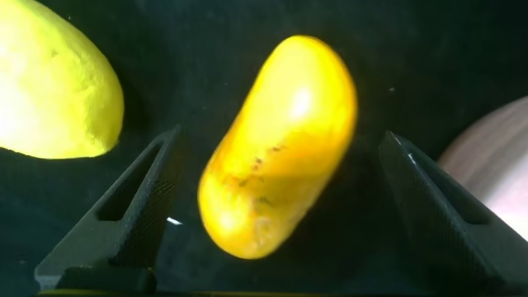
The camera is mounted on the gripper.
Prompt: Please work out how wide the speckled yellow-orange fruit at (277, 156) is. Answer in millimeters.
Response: The speckled yellow-orange fruit at (277, 156) is roughly 52 mm across.

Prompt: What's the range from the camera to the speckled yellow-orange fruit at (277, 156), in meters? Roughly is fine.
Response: The camera sees the speckled yellow-orange fruit at (277, 156) at a depth of 0.12 m.

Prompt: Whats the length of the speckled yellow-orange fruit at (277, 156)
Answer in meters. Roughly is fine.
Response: Measured along its longest side, the speckled yellow-orange fruit at (277, 156) is about 0.11 m.

